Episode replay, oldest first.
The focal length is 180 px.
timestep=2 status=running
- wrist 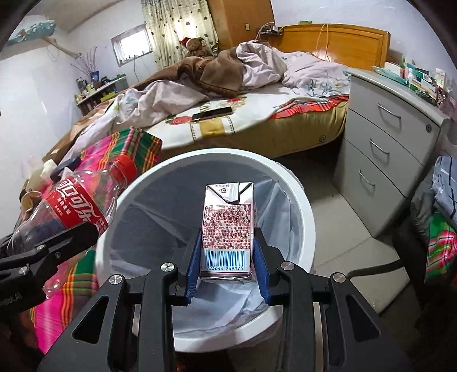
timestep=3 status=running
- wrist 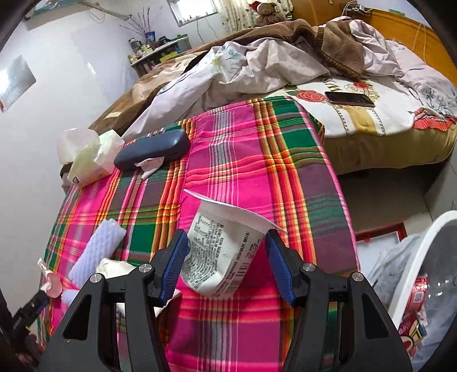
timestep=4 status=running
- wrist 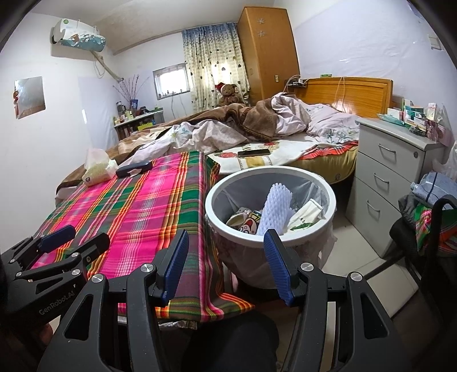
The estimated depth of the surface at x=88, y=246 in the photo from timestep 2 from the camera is 9.0 cm.
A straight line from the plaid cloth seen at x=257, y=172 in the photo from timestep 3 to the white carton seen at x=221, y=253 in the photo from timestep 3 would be 10.4 cm long.
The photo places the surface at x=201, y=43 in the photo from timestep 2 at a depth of 176.9 cm.
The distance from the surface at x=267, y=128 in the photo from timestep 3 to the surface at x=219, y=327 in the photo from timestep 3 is 22.7 cm.
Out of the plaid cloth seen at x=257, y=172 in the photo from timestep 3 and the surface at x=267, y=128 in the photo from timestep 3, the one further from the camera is the surface at x=267, y=128 in the photo from timestep 3.
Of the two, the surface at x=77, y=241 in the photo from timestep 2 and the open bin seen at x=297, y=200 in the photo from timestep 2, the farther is the open bin seen at x=297, y=200 in the photo from timestep 2.
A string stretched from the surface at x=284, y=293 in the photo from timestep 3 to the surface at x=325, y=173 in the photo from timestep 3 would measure 12.9 cm.
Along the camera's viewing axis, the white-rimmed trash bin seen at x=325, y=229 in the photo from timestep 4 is 22.8 cm out.
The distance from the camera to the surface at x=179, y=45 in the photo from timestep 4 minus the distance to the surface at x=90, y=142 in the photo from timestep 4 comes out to 40.9 cm.
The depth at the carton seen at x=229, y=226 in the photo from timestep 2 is 11.0 cm.
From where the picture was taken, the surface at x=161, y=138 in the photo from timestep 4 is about 85.1 cm away.
